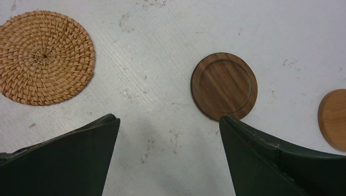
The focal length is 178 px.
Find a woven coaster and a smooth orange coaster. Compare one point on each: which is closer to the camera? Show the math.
Woven coaster: at (45, 57), depth ≈ 19.1 cm
Smooth orange coaster: at (335, 118), depth ≈ 24.6 cm
Comparison: 19.1 < 24.6
Closer to the camera: woven coaster
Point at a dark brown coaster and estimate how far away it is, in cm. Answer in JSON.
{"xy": [225, 85], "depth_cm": 22.3}
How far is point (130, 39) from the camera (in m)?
0.215
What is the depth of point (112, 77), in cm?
20.5
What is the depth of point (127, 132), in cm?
20.0
